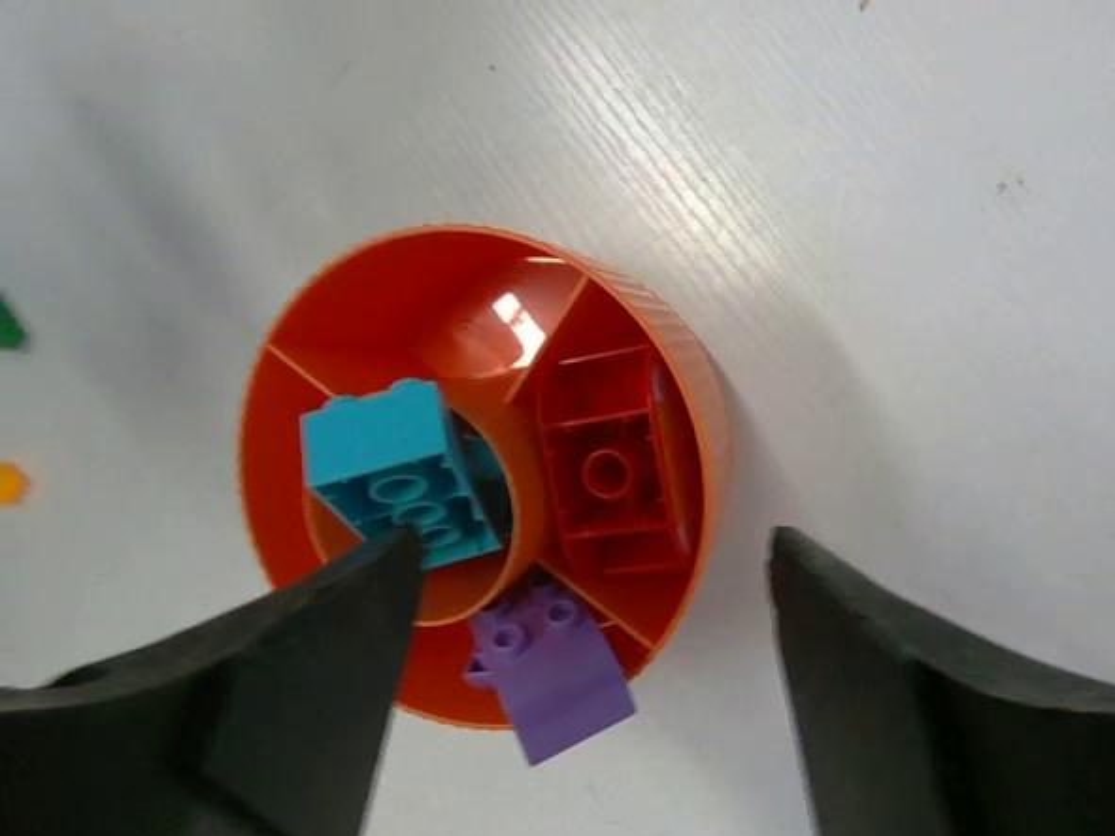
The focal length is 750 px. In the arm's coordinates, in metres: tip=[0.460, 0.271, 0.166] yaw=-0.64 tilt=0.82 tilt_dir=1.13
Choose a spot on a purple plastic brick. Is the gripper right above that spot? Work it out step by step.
Purple plastic brick: at (548, 659)
Going straight down, the gripper lands at: (638, 506)
Gap right in the picture ≈ -0.024 m
Gap up in the picture ≈ -0.042 m
Picture right, in the arm's axes = (cos(yaw), sin(yaw)) = (cos(-0.64), sin(-0.64)) = (0.802, -0.597)
Picture up, in the arm's axes = (-sin(yaw), cos(yaw)) = (0.597, 0.802)
Move = gap right × picture right + gap up × picture up = -0.024 × (0.802, -0.597) + (-0.042) × (0.597, 0.802) = (-0.044, -0.019) m
Target = tip + move = (0.460, 0.271) + (-0.044, -0.019) = (0.416, 0.252) m
Length of the move = √((-0.044)² + (-0.019)²) = 0.048 m
Lined up (within 0.02 m)? 0.048 ≥ 0.02, so no
